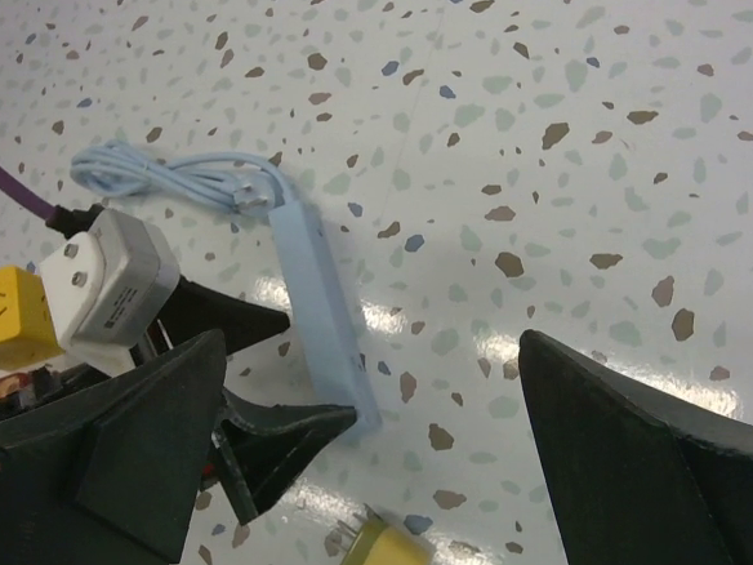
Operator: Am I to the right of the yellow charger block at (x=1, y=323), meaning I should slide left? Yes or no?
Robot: yes
